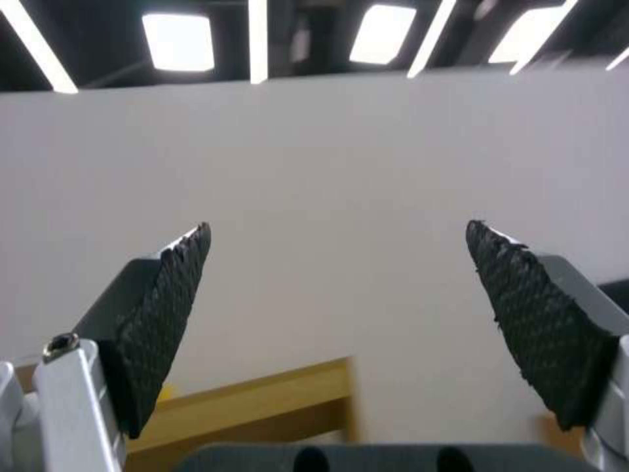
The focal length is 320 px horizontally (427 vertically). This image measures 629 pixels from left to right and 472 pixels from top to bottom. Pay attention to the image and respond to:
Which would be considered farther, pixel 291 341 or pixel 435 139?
pixel 435 139

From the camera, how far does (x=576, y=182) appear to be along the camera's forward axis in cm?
213.7

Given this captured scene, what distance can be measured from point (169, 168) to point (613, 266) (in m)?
2.740

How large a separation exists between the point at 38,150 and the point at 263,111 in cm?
119.5

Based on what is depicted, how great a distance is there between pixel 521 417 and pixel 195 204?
6.407 feet

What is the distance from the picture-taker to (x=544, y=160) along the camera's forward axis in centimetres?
214.3

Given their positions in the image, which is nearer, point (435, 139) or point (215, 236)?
point (215, 236)

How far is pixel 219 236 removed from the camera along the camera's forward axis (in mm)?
1684

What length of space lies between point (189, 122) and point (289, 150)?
1.902ft

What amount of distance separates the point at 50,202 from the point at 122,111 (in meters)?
0.505

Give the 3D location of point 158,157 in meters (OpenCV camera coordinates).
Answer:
(-0.870, -0.327, 1.739)

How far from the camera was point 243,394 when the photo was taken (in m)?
1.038

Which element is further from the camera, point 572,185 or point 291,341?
point 572,185

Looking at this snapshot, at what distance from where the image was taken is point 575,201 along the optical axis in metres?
2.097

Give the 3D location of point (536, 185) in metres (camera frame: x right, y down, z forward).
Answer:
(1.444, -0.253, 2.083)

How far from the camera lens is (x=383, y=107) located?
2051mm

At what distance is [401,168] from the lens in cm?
195.8

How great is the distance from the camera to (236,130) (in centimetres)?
184.7

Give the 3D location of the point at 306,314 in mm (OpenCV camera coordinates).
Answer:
(-53, 304, 1659)

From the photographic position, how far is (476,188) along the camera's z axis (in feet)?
6.587

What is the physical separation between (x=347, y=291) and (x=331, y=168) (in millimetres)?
552
